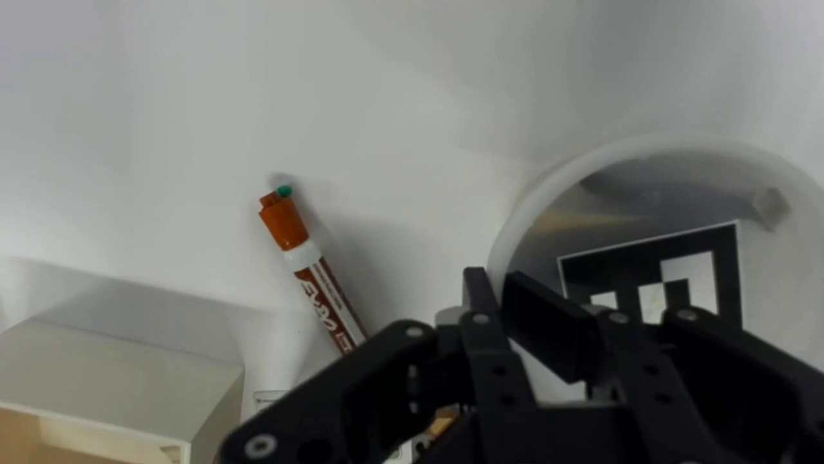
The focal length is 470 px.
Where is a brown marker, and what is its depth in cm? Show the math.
Location: (328, 302)
Opposite edges: (296, 278), (326, 262)
Apparent size = √((326 − 296)² + (278 − 262)²) = 34 px
Real size ≈ 1.7 cm
Distance from the camera = focal length × real size / apparent size = 470 × 1.7 / 34 = 23.5 cm
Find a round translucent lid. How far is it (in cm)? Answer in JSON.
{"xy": [691, 140], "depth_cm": 21.9}
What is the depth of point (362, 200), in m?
0.242
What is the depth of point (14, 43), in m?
0.225
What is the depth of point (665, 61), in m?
0.208
